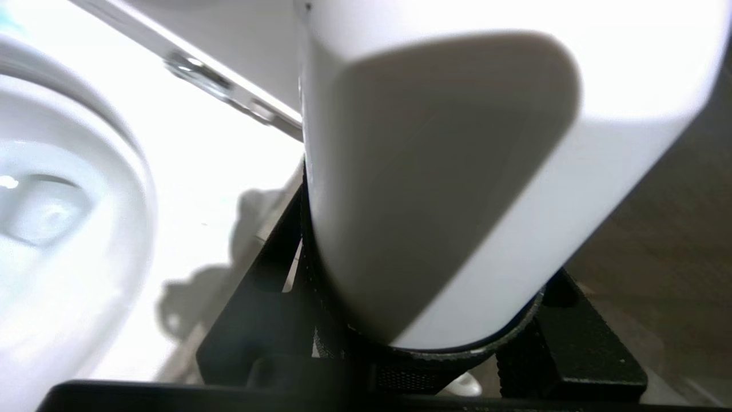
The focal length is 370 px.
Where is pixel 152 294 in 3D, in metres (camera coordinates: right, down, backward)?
(-0.179, 0.076, -0.303)

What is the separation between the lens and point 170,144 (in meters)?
0.329

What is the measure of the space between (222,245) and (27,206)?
29.1 centimetres

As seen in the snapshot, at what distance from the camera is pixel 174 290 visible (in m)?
0.310

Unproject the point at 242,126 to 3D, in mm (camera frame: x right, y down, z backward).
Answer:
(-123, -76, -359)

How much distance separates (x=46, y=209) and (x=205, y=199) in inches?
10.43

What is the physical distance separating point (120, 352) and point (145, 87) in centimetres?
22.7

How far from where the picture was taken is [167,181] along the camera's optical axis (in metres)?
0.323

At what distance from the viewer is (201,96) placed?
0.347 metres

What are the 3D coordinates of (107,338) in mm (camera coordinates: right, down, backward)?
(-205, 106, -285)

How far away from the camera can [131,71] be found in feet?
1.066

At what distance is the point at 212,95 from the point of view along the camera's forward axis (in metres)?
0.351

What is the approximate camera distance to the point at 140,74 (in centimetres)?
32.8

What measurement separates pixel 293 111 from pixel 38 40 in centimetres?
21.2

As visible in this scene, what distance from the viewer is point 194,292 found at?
1.036ft

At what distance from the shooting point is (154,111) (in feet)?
1.076
